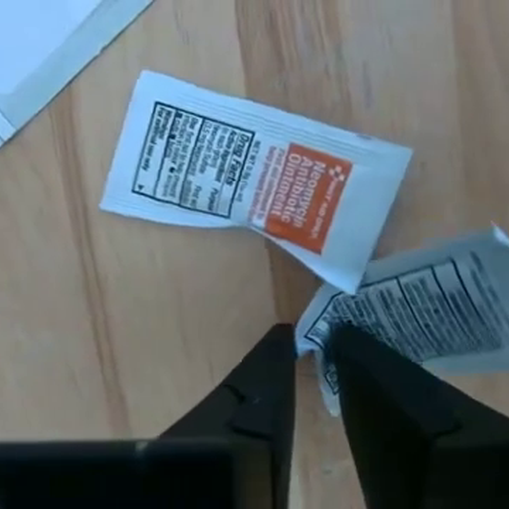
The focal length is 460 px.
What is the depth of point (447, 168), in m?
0.10
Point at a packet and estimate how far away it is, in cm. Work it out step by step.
Location: (228, 163)
Endpoints: (122, 133), (383, 222)
Size in pixels = sqrt((383 - 122)^2 + (222 - 133)^2) = 276 px
True size ≈ 6.3 cm
Depth = focal length * true size / size in pixels = 460 * 6.3 / 276 = 10.5 cm
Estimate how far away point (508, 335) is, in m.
0.10
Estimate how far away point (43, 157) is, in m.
0.11
